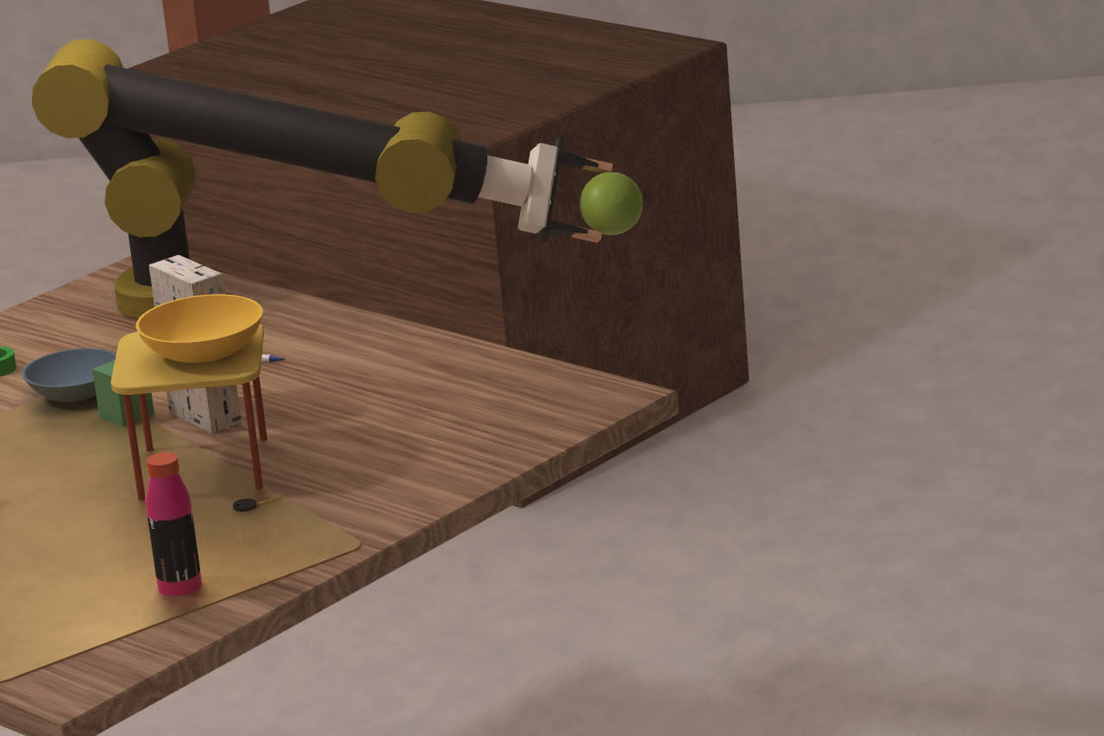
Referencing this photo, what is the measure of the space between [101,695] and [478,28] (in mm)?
2579

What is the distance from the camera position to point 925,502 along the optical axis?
16.552 ft

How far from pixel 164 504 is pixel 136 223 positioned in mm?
749

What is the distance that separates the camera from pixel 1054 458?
514.7cm

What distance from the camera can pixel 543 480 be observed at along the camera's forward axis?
345.3 cm

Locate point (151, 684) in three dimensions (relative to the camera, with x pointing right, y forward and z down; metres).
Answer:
(-0.368, 3.083, 0.291)

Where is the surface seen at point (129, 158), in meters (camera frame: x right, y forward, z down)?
(-0.485, 3.858, -0.241)

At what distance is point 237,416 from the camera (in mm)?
3604

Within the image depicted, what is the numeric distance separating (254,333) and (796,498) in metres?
1.817

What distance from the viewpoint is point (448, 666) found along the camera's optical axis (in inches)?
184.44

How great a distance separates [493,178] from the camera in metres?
3.809

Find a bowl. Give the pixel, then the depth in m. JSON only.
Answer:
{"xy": [200, 327], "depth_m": 3.488}

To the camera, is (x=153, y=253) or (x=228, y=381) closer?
(x=228, y=381)

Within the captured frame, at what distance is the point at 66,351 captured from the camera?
12.324 ft

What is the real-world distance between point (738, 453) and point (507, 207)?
0.592 metres

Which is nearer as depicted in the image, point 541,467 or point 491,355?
point 541,467

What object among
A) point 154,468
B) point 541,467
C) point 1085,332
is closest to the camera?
point 154,468

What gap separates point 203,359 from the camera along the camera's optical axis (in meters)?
3.403
